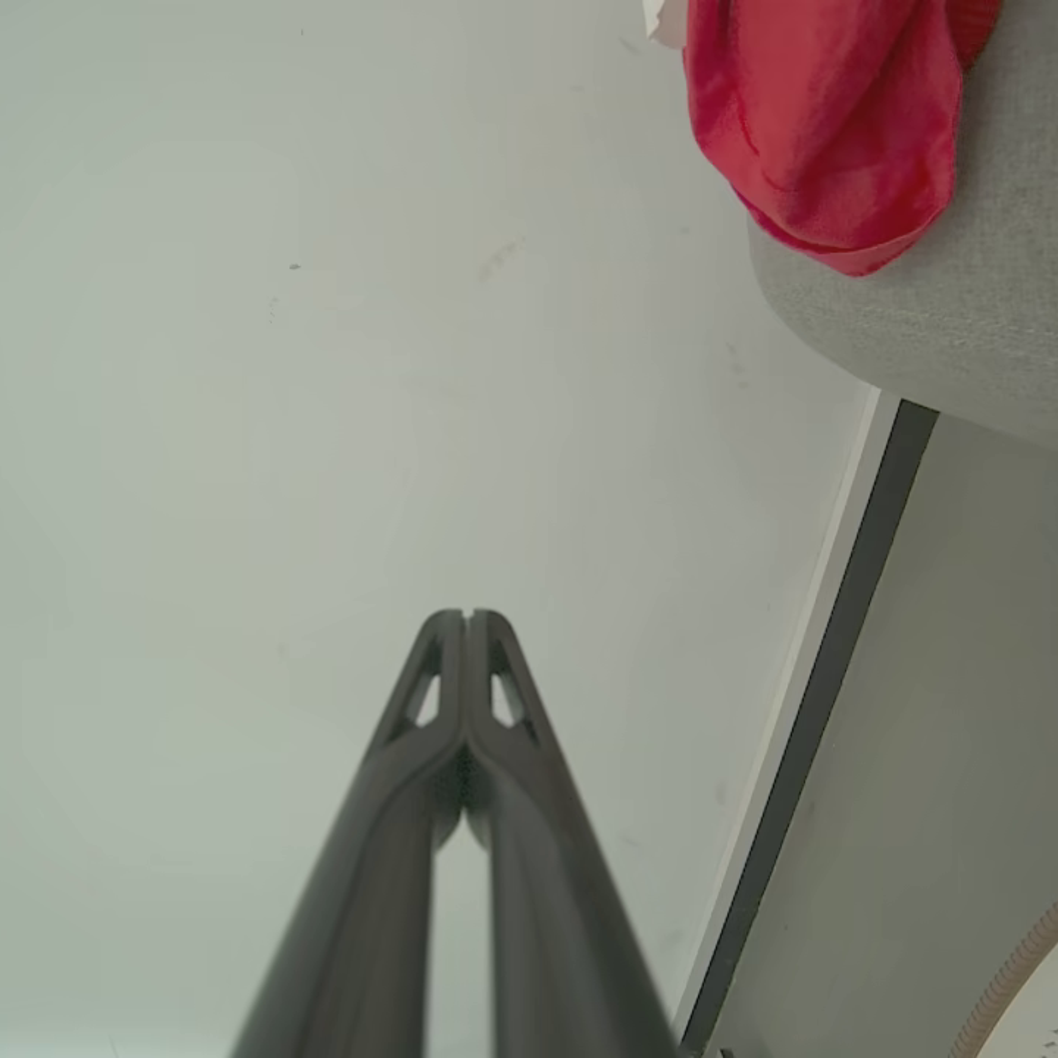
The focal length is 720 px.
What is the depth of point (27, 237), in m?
0.560
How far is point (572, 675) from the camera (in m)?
0.754
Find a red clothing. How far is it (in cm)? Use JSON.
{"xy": [820, 75], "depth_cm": 19.0}
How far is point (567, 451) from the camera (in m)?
0.660
